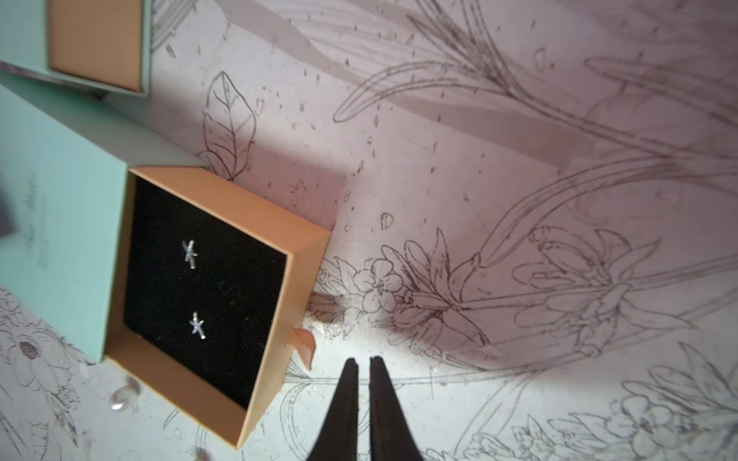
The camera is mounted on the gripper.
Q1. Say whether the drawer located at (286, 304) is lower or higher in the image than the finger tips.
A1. higher

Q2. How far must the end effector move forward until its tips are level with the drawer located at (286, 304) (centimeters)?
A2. 0.8 cm

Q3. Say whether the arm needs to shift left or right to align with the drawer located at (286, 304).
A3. left

